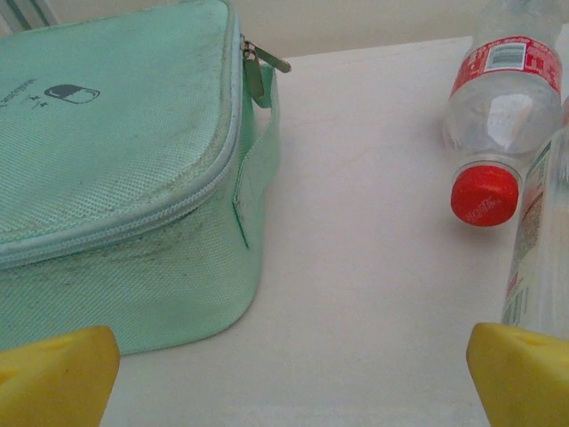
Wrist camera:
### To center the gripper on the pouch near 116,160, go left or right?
Left, judging by the image.

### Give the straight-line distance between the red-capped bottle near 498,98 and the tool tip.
That's about 18.2 cm.

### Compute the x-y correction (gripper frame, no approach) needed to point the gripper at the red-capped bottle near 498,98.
It's 11.6 cm right and 4.6 cm up.

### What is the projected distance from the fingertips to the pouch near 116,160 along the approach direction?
Looks like 6.7 cm.

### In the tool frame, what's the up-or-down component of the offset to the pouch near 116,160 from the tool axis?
Go 3.0 cm up.

